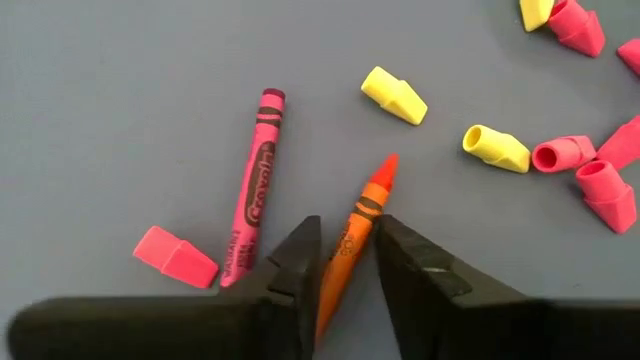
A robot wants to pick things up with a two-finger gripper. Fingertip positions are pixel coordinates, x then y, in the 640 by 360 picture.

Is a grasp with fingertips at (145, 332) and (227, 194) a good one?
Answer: No

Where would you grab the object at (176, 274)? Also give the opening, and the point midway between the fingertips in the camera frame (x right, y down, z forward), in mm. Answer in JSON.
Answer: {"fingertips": [[153, 305], [209, 211]], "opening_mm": 33, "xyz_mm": [-44, 25, 104]}

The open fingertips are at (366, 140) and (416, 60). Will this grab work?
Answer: Yes

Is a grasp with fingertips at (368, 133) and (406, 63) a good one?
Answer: Yes

